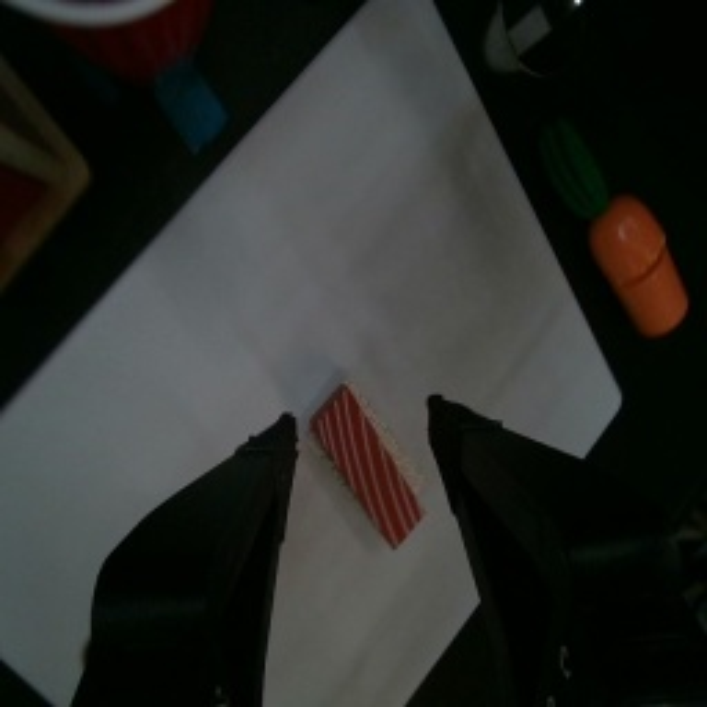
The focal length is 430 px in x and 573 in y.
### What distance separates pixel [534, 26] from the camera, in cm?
22.1 cm.

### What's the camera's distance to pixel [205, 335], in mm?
223 mm.

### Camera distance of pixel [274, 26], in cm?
21.4 cm.

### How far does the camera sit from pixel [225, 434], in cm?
23.1 cm.

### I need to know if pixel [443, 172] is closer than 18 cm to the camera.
Nope.

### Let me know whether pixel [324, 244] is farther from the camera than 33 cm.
Nope.

